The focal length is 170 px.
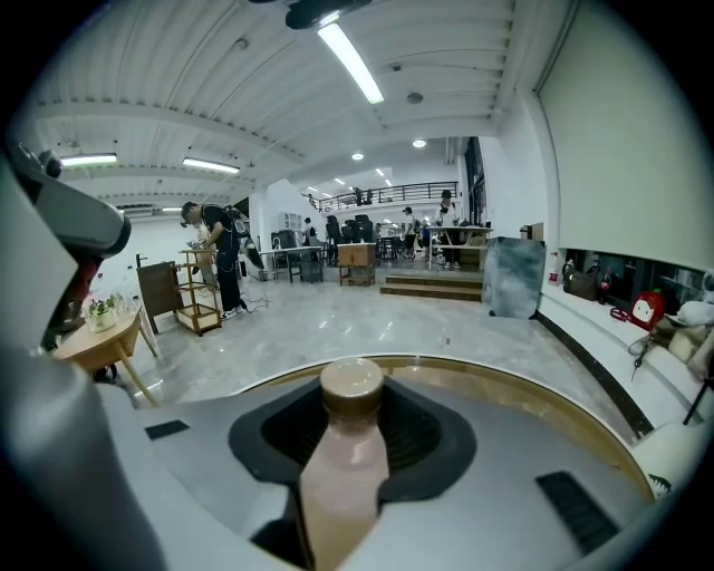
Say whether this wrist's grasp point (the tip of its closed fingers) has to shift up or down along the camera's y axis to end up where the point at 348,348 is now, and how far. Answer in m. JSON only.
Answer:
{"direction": "down", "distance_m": 0.340}

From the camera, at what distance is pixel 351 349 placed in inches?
43.24

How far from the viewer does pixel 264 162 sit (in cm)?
282.1

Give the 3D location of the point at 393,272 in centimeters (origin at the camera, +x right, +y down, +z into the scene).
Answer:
(64.3, -32.4, 292.2)

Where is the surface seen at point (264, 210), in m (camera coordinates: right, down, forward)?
(-2.450, -2.160, 3.921)

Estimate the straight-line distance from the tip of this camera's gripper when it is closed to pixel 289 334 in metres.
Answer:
1.375

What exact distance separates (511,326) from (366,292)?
1.844 m

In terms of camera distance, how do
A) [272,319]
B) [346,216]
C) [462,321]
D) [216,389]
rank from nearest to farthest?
1. [216,389]
2. [462,321]
3. [272,319]
4. [346,216]

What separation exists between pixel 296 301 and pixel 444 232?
2723mm

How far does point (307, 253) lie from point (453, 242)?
2.947 m

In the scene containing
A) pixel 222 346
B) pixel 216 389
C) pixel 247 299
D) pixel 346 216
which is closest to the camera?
pixel 216 389

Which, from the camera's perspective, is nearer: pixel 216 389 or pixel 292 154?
pixel 216 389

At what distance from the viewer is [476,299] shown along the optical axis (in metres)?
1.881

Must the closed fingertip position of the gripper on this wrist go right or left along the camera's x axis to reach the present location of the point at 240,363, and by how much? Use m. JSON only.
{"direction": "left", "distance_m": 0.750}

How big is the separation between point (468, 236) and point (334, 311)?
2762mm

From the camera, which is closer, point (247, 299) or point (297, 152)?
point (247, 299)

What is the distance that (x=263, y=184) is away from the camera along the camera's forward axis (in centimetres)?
367.6

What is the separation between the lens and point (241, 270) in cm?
400.2

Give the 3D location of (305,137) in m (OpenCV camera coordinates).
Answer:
(-0.941, -2.794, 2.368)

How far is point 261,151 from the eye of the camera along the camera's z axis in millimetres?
2360

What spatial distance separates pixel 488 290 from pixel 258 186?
5344 millimetres

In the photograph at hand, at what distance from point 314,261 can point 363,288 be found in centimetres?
146.7

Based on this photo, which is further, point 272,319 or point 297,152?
point 297,152

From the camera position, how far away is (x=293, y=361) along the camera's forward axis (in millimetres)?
967

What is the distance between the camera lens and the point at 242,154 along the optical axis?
2.395 m

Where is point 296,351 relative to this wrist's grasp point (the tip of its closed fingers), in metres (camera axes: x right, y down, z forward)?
(-0.407, 0.363, 0.972)

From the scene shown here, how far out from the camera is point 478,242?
283.8 centimetres
